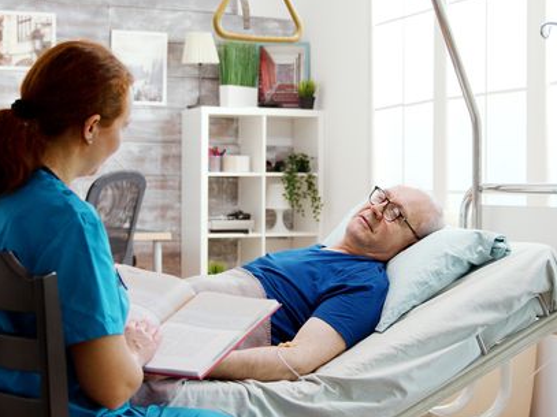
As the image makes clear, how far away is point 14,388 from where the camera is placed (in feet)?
5.49

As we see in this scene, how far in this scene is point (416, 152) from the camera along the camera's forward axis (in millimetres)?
4664

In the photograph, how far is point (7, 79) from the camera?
5219 millimetres

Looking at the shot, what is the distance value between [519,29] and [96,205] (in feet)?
6.29

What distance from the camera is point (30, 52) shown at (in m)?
5.27

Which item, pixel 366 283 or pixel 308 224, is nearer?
pixel 366 283

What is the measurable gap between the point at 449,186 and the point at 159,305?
236 cm

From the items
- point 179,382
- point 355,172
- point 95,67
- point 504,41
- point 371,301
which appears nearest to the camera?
point 95,67

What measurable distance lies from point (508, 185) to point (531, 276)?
49cm

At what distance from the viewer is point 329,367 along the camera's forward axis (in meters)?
2.21

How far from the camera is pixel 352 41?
518 centimetres

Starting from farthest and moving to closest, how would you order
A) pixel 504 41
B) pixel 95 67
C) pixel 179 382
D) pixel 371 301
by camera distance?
pixel 504 41
pixel 371 301
pixel 179 382
pixel 95 67

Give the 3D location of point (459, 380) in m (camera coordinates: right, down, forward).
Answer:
(0.41, 0.39, 2.21)

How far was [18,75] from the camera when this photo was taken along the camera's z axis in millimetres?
5249

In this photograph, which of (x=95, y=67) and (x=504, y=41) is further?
(x=504, y=41)

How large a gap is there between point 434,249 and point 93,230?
1.10 metres

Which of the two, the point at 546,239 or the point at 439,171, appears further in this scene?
the point at 439,171

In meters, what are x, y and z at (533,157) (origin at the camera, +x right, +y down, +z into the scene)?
(0.99, -0.20, 3.78)

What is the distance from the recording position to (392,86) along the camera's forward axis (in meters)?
4.87

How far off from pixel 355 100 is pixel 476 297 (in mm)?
3008

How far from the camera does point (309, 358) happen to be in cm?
221

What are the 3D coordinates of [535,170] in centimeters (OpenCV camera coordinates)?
(99, -15, 376)

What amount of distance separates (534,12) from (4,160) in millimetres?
2661
